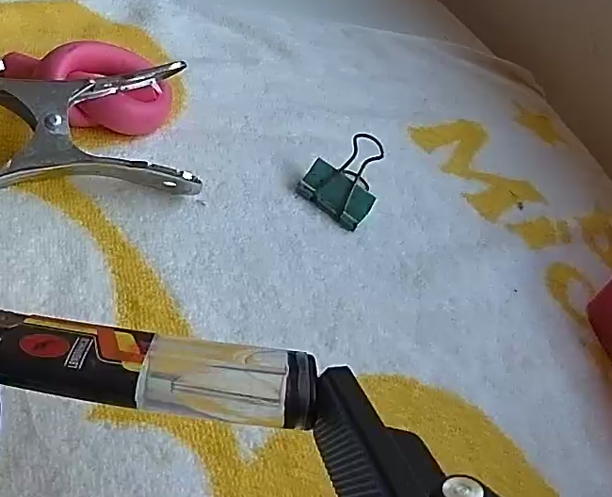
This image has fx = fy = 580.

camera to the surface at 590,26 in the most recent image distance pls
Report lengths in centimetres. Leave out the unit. 47.2
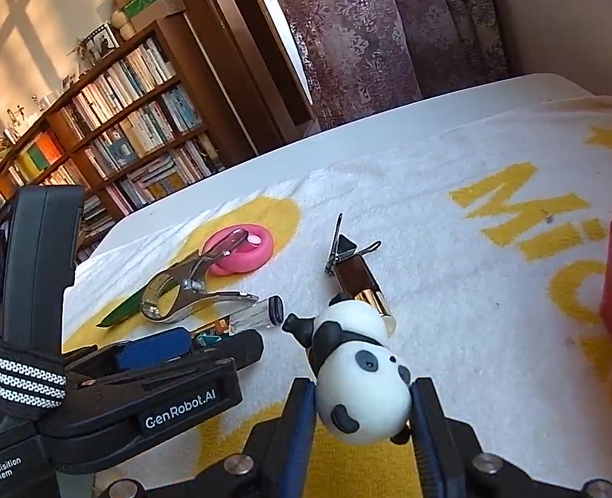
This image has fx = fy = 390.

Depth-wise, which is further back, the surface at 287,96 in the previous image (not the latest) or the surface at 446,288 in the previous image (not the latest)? surface at 287,96 in the previous image (not the latest)
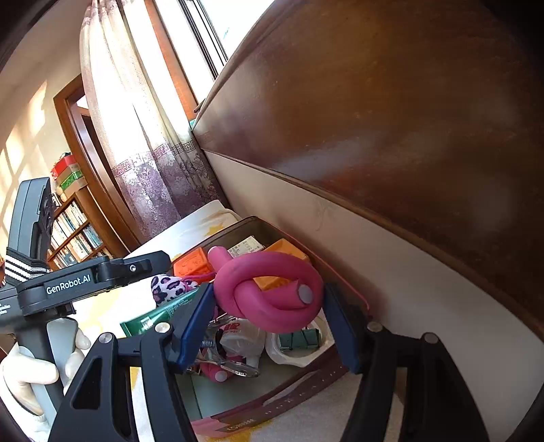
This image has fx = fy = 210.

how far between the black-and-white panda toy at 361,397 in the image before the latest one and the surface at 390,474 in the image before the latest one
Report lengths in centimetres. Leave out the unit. 6.8
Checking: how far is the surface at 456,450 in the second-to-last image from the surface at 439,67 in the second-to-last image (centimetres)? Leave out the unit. 81.7
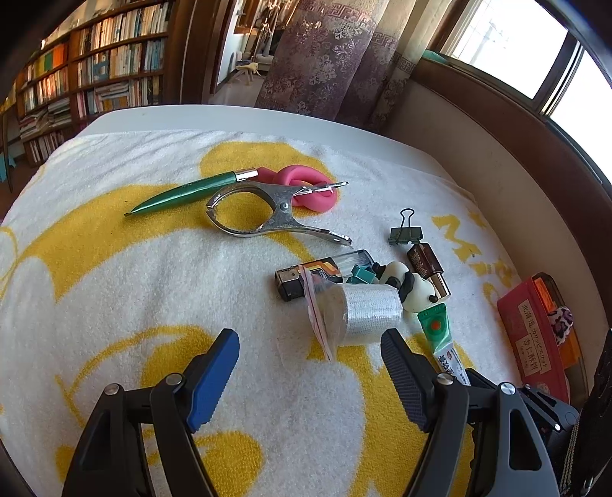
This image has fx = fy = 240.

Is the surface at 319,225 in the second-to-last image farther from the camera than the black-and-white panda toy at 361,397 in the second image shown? Yes
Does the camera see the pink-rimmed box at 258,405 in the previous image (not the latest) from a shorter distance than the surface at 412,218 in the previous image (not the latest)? No
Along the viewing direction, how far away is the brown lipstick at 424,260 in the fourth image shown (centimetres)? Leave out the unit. 19.8
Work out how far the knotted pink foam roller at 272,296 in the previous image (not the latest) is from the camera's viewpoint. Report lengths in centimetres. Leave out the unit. 10.4
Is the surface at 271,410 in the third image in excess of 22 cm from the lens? No
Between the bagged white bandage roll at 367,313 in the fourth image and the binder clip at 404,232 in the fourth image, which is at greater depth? binder clip
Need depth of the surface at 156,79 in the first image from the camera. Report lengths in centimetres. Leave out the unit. 23.9
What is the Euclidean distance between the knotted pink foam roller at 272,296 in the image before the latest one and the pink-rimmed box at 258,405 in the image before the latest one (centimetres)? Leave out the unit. 7.4
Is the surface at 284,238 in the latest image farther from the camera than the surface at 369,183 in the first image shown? No
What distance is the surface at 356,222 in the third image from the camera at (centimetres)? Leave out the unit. 12.3
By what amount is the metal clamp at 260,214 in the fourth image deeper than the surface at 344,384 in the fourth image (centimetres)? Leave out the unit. 6.2
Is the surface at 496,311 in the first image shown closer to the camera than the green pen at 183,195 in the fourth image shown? No
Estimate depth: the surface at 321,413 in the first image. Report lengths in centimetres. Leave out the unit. 11.3
